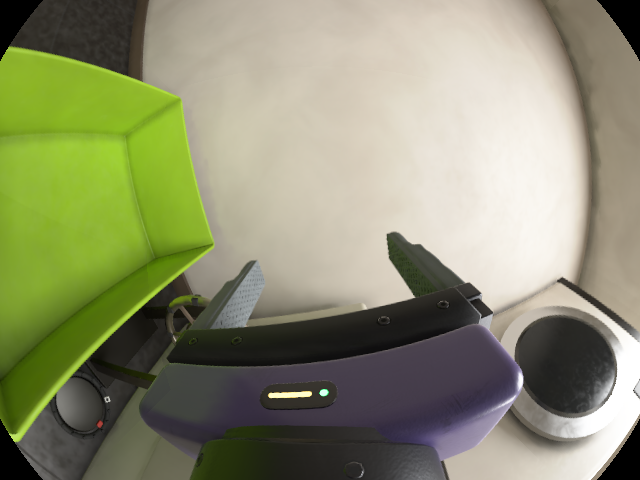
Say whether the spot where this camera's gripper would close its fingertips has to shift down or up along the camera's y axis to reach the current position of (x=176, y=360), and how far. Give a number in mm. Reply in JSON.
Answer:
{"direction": "down", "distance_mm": 27}

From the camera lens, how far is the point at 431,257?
0.12 m

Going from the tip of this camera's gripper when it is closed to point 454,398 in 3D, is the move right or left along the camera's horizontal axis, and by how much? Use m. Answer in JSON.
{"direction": "right", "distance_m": 0.025}

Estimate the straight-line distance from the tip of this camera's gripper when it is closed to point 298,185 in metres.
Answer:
0.60

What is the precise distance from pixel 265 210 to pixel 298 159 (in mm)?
217

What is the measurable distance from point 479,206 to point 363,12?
92.9 centimetres

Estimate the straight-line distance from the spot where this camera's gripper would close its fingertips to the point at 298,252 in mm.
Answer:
643

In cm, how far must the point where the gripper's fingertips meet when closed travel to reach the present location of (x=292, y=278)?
69.3

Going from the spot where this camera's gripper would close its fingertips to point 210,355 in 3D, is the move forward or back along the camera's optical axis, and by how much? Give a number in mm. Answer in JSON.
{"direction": "back", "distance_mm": 123}

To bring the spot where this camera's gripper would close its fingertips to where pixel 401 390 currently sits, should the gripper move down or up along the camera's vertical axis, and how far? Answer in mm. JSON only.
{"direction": "down", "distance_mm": 16}

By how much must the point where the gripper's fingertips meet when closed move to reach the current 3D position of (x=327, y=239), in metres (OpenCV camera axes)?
(0.024, -0.019, 0.620)

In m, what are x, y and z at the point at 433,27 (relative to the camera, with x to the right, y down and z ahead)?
(0.471, -0.882, 0.521)

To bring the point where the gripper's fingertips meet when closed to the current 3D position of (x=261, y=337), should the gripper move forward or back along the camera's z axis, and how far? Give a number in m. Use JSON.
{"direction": "back", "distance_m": 0.116}

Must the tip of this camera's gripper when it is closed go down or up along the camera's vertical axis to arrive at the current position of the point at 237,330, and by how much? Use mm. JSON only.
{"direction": "down", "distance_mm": 17}

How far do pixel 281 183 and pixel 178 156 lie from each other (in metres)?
0.41

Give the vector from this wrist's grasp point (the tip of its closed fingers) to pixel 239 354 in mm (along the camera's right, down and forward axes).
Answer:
(-29, 20, -123)

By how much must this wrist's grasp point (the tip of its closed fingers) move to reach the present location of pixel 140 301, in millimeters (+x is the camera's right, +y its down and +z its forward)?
(-403, 120, 181)

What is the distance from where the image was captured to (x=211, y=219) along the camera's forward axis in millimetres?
790

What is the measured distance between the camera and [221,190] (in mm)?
757

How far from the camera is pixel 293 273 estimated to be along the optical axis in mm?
849
